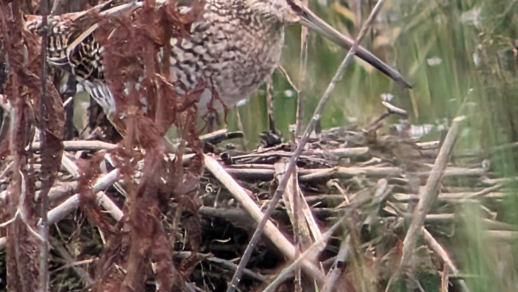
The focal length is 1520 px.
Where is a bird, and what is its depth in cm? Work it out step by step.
Pixel: (199, 49)
Endpoints: (28, 30), (395, 70)
Size in the image = √((395 - 28)² + (70 - 30)²) = 369 px
Actual size ≈ 20.6 cm
Distance = focal length × actual size / size in the image = 1520 × 20.6 / 369 = 84.9 cm
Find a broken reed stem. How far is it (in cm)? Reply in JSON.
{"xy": [423, 206], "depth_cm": 66.9}
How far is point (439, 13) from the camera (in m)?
0.606
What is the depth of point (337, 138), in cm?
84.8
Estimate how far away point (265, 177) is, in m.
0.799
